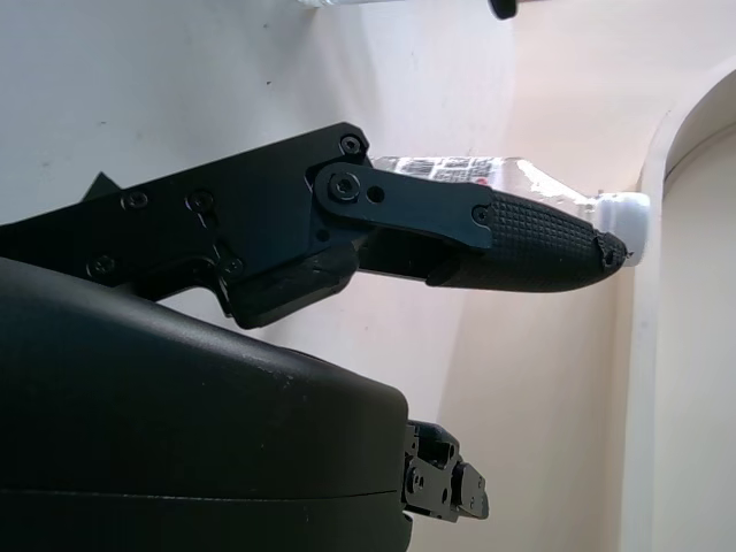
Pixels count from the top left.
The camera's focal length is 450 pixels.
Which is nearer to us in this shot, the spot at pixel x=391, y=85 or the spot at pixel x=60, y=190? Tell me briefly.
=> The spot at pixel x=60, y=190 is closest.
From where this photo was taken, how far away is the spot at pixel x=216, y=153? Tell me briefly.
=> It's roughly 18.9 cm from the lens.
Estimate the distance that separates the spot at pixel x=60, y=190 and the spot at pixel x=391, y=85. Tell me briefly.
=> Close to 26.3 cm.
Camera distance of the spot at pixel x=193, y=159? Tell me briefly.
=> Its depth is about 17.7 cm.
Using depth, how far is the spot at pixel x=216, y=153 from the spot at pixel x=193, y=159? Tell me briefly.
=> About 1.3 cm.
